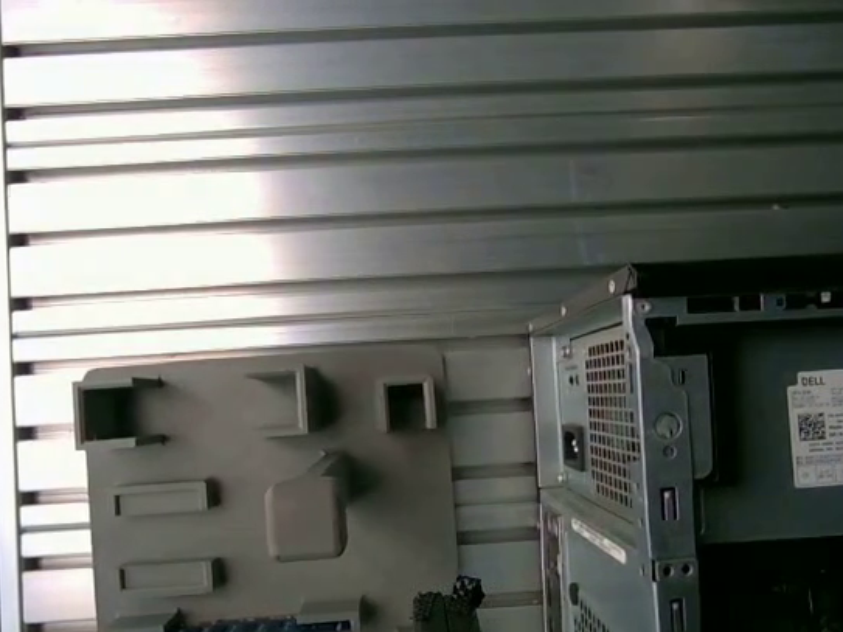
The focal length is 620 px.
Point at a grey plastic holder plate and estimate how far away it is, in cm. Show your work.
Location: (177, 503)
Edges: (94, 543), (453, 515)
Apparent size = √((453 - 94)² + (543 - 515)²) = 360 px
Physical size ≈ 21.6 cm
Depth = focal length × physical size / apparent size = 620 × 21.6 / 360 = 37.2 cm
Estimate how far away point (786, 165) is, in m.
0.388
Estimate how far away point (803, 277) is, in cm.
21.5
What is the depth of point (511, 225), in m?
0.384
